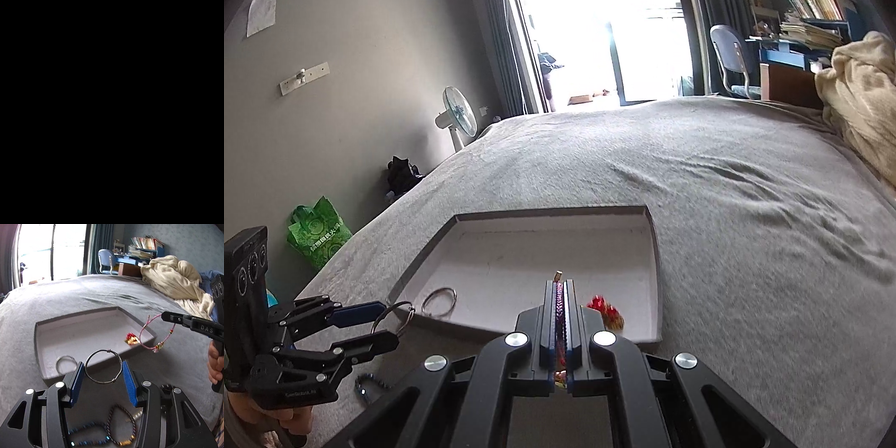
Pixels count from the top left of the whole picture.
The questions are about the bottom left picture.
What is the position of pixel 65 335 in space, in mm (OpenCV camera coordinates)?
(-126, -3, 272)

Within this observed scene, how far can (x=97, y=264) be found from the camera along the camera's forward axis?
6.268ft

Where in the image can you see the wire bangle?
[103, 366]

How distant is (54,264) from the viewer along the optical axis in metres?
1.815

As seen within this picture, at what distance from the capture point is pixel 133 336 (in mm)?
292

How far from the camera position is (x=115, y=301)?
20.22 inches

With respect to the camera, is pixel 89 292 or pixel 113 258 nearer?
pixel 89 292

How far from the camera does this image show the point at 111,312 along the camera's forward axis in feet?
1.270

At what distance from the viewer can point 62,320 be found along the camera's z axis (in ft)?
0.951

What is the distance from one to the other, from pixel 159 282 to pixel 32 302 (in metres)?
1.104

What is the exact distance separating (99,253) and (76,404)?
1726 millimetres

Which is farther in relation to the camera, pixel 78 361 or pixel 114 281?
pixel 114 281

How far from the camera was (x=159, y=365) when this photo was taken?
0.240m

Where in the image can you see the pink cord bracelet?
(149,334)

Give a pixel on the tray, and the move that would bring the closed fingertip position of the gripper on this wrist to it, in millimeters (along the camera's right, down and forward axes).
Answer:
(38,348), offset (-155, -10, 66)

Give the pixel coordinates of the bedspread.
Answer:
(9, 344)

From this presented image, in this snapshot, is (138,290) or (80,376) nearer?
(80,376)

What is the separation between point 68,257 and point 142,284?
6.589ft

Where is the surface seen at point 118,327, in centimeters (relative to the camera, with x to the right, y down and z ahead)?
(2.1, -2.7, 34.1)

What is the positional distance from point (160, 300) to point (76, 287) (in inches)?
25.45

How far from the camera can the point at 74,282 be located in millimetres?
765
